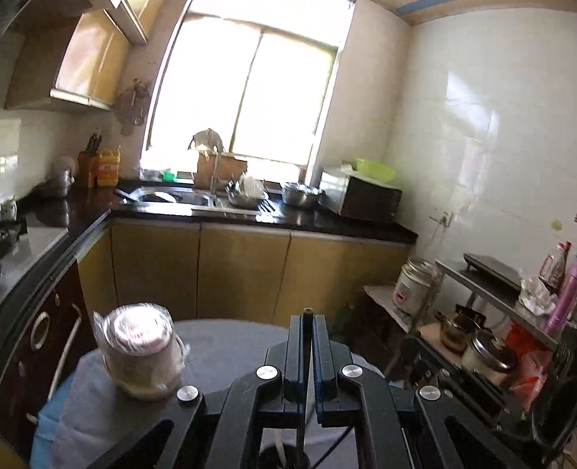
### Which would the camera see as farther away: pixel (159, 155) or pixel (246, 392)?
pixel (159, 155)

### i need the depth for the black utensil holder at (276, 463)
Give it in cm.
26.6 centimeters

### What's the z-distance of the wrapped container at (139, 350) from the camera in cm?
33.7 centimeters

